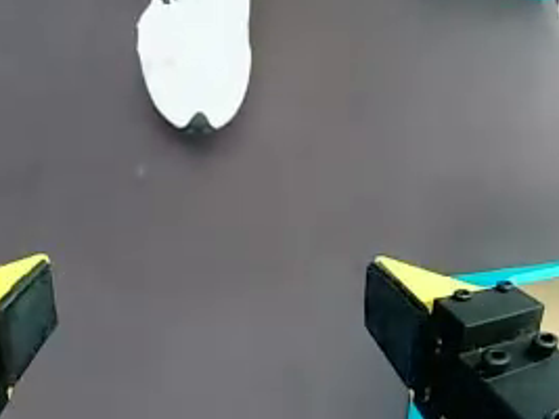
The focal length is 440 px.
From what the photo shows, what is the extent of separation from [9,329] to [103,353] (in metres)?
0.330

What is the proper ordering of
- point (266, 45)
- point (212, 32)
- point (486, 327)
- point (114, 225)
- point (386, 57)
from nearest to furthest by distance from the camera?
1. point (486, 327)
2. point (212, 32)
3. point (114, 225)
4. point (266, 45)
5. point (386, 57)

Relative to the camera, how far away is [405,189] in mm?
469

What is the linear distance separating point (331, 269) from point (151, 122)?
0.229 m

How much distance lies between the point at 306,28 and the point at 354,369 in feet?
1.216

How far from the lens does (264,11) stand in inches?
17.68

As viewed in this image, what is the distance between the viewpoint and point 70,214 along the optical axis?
1.245 feet

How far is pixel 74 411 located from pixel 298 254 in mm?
268

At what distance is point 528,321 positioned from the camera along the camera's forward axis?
0.262 ft

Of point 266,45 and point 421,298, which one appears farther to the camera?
point 266,45

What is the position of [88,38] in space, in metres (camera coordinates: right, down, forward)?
(-0.195, -0.171, 0.397)

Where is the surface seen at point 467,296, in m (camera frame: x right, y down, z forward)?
(0.041, 0.020, 0.089)

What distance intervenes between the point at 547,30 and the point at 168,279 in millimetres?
652

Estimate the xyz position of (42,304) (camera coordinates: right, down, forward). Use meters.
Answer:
(-0.058, 0.027, 0.099)

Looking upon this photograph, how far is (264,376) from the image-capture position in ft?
1.354

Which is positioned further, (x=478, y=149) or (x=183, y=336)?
(x=478, y=149)

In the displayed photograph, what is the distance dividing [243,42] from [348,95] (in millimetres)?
139

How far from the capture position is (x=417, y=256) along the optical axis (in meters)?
0.464

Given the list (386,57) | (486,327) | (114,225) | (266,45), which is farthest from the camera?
(386,57)

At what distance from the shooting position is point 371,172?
46.0cm

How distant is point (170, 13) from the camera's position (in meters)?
0.355

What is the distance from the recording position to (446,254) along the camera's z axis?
0.475 metres

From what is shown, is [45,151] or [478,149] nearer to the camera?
[45,151]
